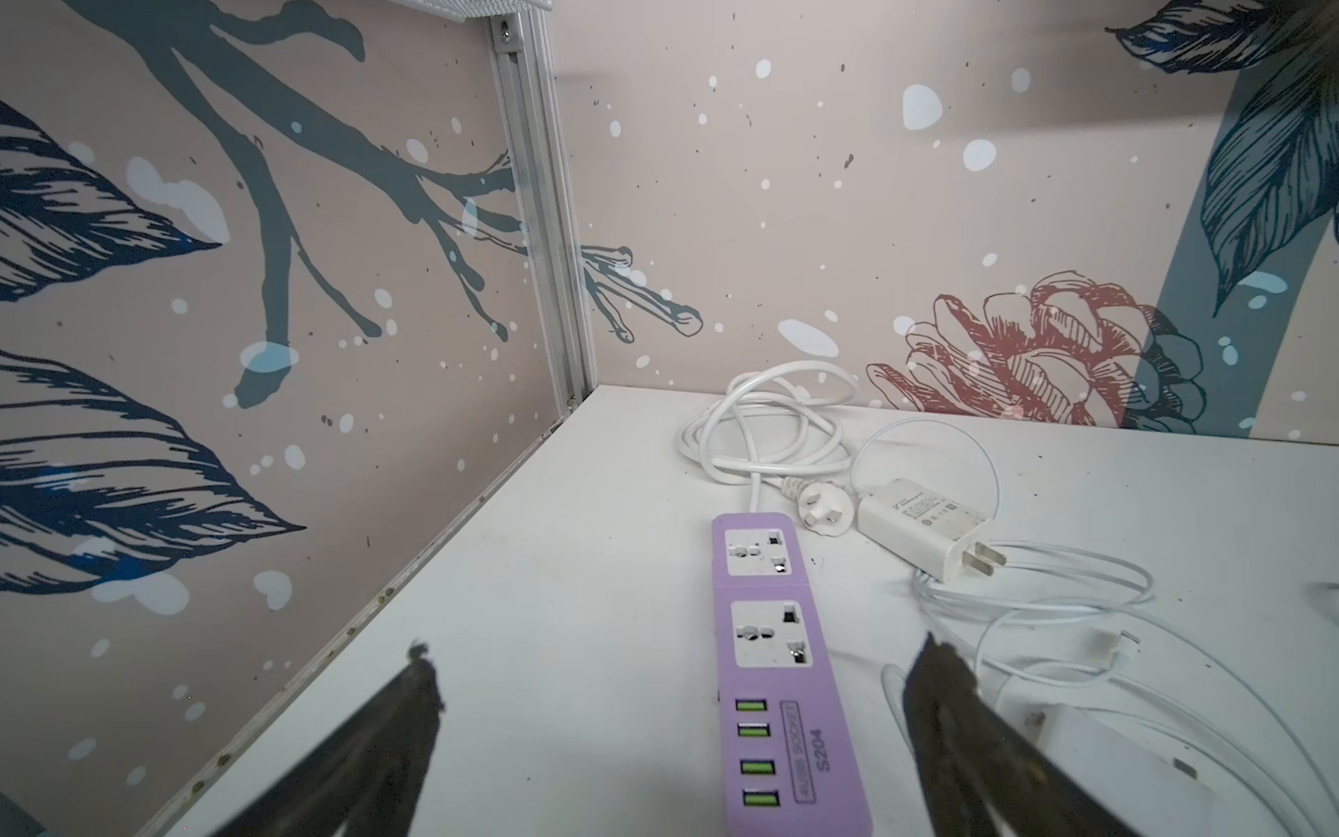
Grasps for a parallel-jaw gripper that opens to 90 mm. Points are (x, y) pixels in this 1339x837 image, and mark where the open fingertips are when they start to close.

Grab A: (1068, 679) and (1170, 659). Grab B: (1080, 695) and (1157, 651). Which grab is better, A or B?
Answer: B

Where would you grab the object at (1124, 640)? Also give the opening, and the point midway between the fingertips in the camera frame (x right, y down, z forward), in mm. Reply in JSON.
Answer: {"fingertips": [[1074, 643], [1170, 701]], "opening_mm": 35, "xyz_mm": [213, 115, 220]}

